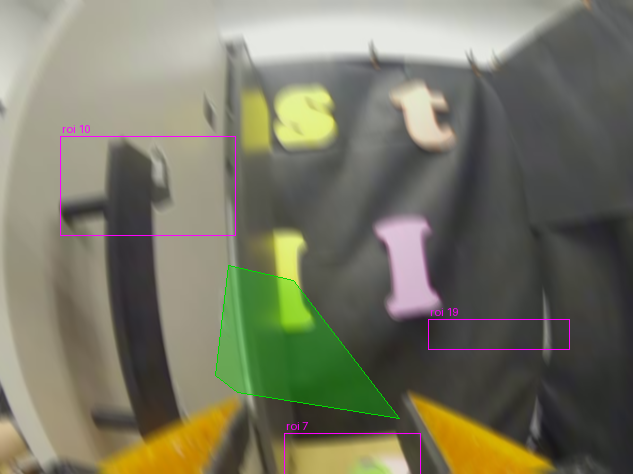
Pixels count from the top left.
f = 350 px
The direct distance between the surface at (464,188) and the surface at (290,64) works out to 27.7 in.
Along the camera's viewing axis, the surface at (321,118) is 37.3 in out.
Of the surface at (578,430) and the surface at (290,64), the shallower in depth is the surface at (578,430).
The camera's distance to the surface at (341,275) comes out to 34.2 in.
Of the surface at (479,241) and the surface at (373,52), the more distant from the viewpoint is the surface at (373,52).
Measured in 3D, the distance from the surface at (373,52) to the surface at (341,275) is 33.1 in.
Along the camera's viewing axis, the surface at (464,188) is 34.5 in out.
